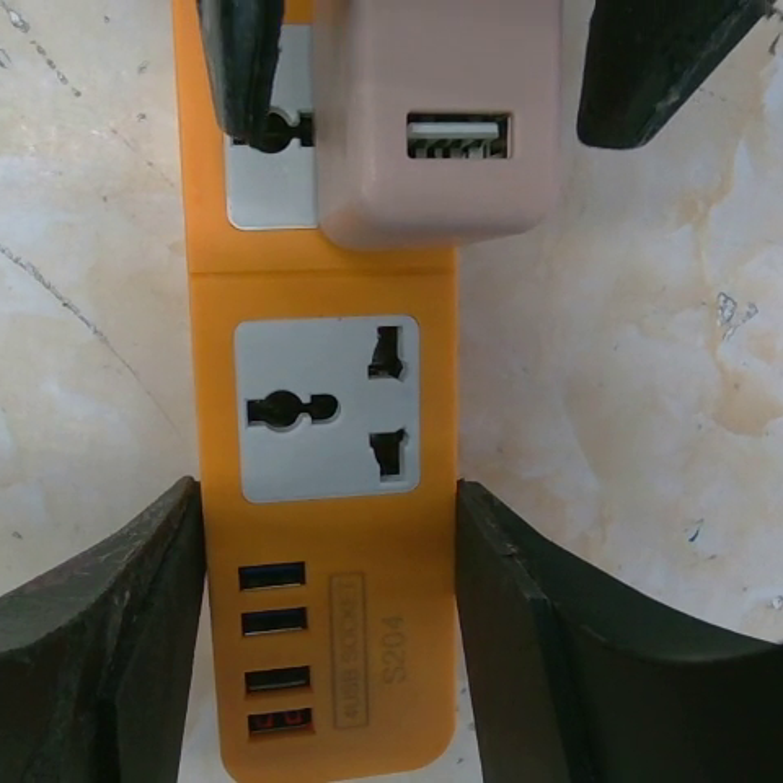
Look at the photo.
estimated width of the socket @ (323, 367) - 0.033 metres
Euclidean the socket @ (323, 367)–the orange power strip @ (328, 558) - 0.037 metres
